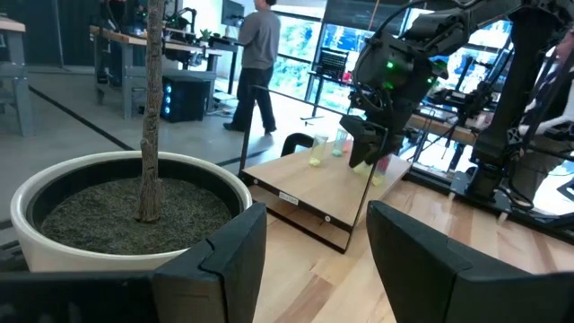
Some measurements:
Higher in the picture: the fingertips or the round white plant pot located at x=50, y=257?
The fingertips.

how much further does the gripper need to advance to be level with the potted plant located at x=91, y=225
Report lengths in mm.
49 mm.

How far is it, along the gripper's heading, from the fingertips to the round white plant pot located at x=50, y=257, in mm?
11 mm.

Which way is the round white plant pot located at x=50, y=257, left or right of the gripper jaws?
Left.

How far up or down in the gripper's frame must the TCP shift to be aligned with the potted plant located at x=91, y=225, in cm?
Down 3.6 cm.

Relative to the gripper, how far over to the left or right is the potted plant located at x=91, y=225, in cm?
Left 12.7 cm.

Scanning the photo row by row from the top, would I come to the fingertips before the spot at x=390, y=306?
Yes.

